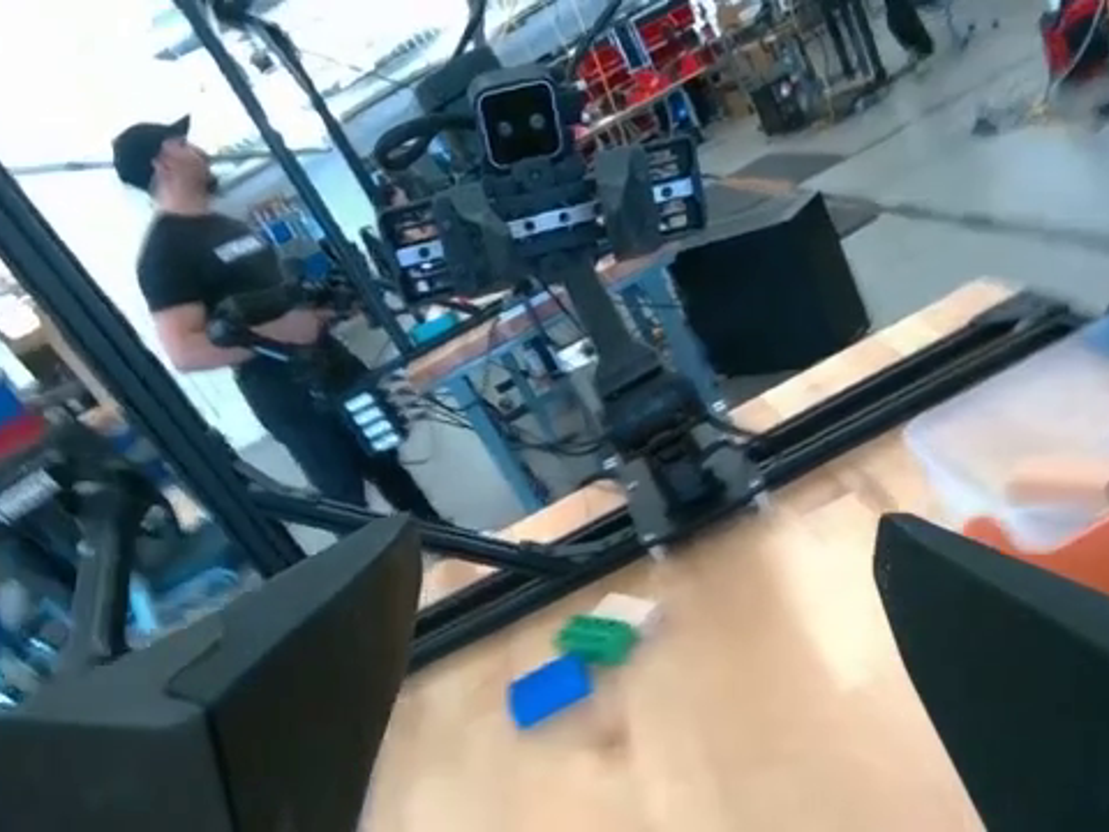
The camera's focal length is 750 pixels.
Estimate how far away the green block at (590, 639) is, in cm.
63.5
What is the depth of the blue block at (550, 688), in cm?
59.1
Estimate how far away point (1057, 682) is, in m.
0.073
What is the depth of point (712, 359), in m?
2.751
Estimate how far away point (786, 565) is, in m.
0.592
